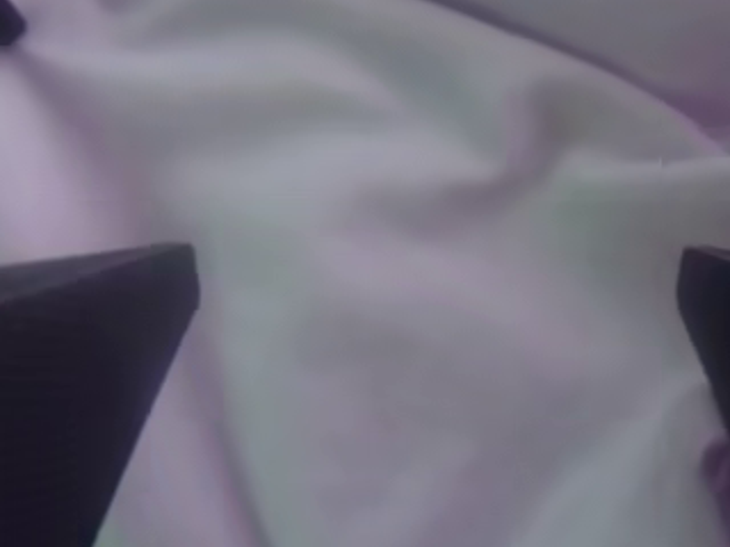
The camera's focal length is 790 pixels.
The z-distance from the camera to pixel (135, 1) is 0.173 metres.
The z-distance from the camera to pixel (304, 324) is 0.132 metres.
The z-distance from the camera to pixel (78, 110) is 0.166 metres.
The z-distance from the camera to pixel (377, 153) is 0.139 metres.
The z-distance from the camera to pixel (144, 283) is 0.094 metres.
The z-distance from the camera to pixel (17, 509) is 0.071 metres.
